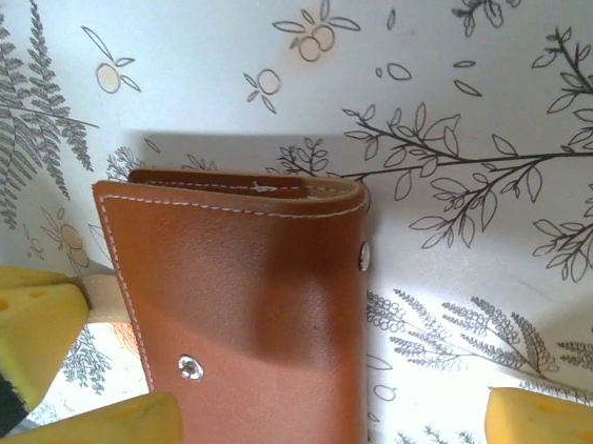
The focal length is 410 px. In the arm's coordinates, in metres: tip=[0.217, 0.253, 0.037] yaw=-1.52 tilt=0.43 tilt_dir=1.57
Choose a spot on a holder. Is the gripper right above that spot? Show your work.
Holder: at (246, 337)
Spot straight below the gripper: (351, 377)
Gap right in the picture: about -0.026 m
Gap up in the picture: about 0.009 m
Picture right, in the arm's axes = (cos(yaw), sin(yaw)) = (cos(-1.52), sin(-1.52)) = (0.051, -0.999)
Picture up, in the arm's axes = (-sin(yaw), cos(yaw)) = (0.999, 0.051)
Move = gap right * picture right + gap up * picture up = -0.026 * (0.051, -0.999) + 0.009 * (0.999, 0.051) = (0.008, 0.026) m
Goal = tip + move = (0.217, 0.253) + (0.008, 0.026) = (0.225, 0.279) m
Distance to move = sqrt(0.008^2 + 0.026^2) = 0.027 m
Lined up (within 0.02 m)? 0.027 >= 0.02, so no
